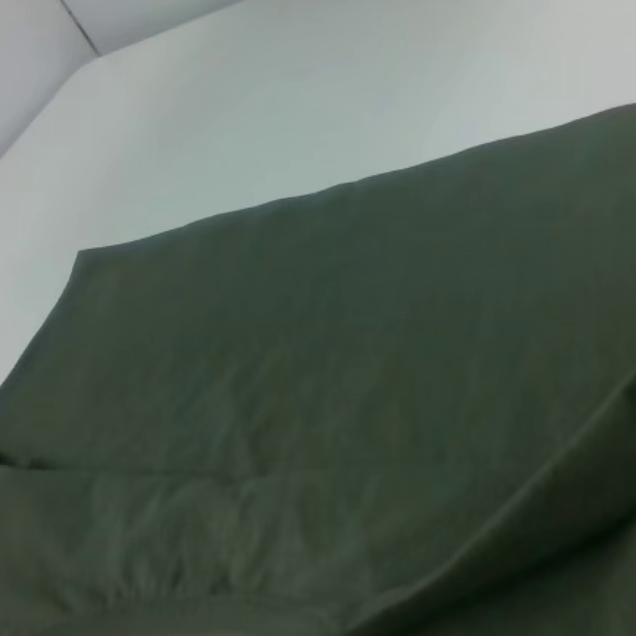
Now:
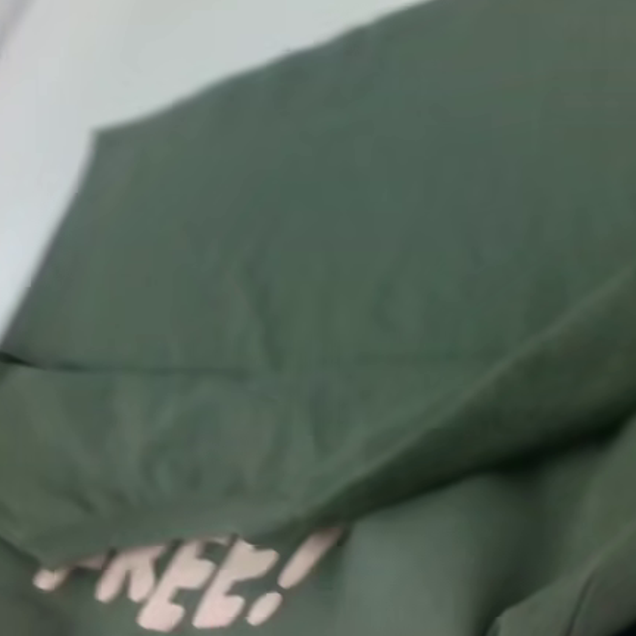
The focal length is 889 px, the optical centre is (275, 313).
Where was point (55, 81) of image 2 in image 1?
out of view
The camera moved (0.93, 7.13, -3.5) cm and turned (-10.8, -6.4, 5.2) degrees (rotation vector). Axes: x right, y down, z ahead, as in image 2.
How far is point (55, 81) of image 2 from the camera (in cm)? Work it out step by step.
Same point in image 1: out of view, so can't triangulate
Depth by eye ~ 85.3 cm
